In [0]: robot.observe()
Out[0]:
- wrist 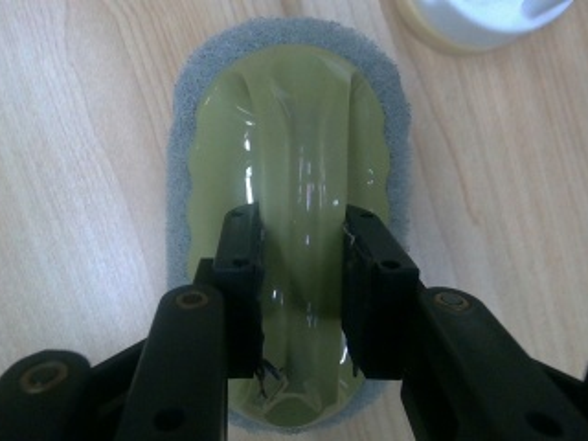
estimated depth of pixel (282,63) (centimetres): 9.2
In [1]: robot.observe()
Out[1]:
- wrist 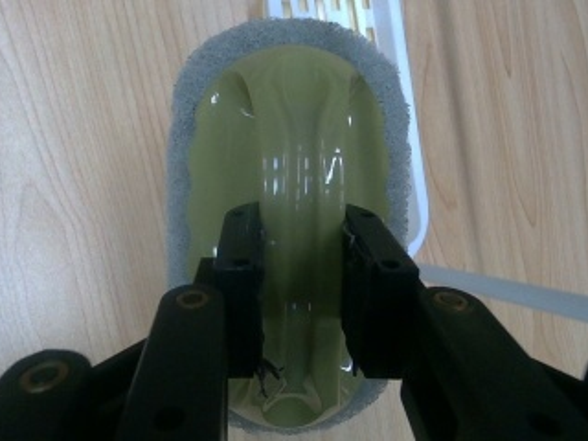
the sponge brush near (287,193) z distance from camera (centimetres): 9.0
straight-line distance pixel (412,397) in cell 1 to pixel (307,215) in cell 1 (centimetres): 4.2
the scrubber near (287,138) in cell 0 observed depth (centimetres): 9.1
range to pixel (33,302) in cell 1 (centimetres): 16.9
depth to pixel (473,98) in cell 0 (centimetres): 17.9
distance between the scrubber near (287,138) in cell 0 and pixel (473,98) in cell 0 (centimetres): 12.3
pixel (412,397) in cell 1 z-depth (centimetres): 7.6
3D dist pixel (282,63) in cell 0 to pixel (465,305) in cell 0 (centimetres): 6.4
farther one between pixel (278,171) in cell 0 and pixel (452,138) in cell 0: pixel (452,138) in cell 0
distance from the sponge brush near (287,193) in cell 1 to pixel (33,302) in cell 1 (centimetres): 14.6
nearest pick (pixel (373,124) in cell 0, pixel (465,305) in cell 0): pixel (465,305) in cell 0
